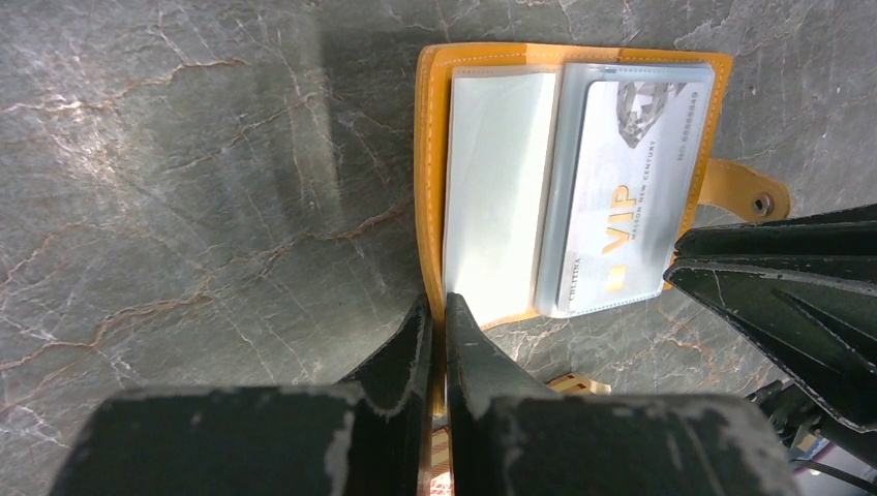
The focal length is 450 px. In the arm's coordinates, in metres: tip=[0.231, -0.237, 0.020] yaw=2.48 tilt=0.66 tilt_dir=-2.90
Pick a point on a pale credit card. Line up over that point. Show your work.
Pale credit card: pixel (643, 114)
Where the gripper would land: (424, 289)
Offset right in the image: about 0.079 m
Offset up in the image: about 0.059 m
Image right, in the arm's axes = (cos(yaw), sin(yaw)) = (cos(2.48), sin(2.48)) = (-0.789, 0.614)
Image up, in the arm's axes = (-sin(yaw), cos(yaw)) = (-0.614, -0.789)
Move = offset right * image right + offset up * image up = 0.079 * (-0.789, 0.614) + 0.059 * (-0.614, -0.789) = (-0.099, 0.002) m
New position = tip + move = (0.231, -0.237) + (-0.099, 0.002) = (0.132, -0.235) m
Distance to move = sqrt((-0.099)^2 + 0.002^2) = 0.099 m
Lined up before the move (within 0.02 m)? 0.099 >= 0.02, so no
